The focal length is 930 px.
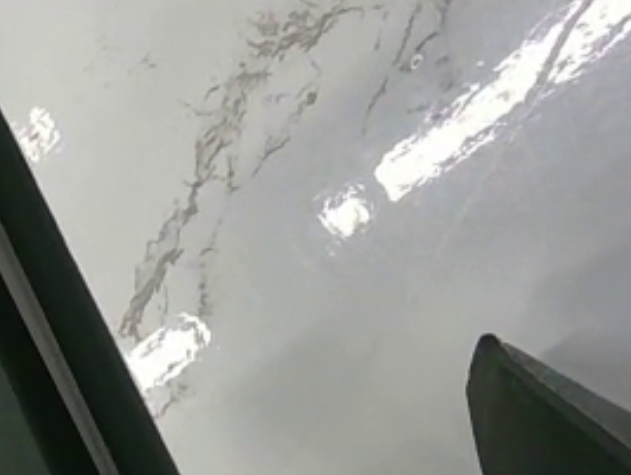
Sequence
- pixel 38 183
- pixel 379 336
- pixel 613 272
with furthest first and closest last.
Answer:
pixel 38 183 → pixel 379 336 → pixel 613 272

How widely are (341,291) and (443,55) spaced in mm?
49

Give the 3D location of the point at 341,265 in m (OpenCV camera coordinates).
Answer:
(0.005, 0.006, 0.183)

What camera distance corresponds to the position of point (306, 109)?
0.186 meters

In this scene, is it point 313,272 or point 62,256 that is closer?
point 313,272

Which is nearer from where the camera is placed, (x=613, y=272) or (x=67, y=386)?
(x=613, y=272)

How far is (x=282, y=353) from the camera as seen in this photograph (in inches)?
7.55

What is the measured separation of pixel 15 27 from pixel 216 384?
4.11 inches

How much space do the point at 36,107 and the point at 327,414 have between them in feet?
0.348

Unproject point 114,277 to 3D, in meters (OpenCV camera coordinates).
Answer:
(-0.048, 0.009, 0.215)

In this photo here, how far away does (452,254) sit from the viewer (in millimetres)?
172

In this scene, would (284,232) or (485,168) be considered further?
(284,232)

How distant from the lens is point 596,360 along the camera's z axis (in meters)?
0.160

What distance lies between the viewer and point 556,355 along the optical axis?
163 mm

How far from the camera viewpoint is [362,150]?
180mm

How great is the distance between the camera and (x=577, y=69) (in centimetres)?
15.9

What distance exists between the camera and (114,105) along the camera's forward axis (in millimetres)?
212

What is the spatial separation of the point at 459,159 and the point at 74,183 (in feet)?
0.320

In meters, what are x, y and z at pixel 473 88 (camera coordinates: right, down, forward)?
(0.028, -0.026, 0.168)

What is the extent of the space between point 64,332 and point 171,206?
50 millimetres

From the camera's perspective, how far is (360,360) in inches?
7.17

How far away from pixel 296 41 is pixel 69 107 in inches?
2.57

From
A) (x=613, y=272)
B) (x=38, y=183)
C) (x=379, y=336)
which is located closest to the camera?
(x=613, y=272)
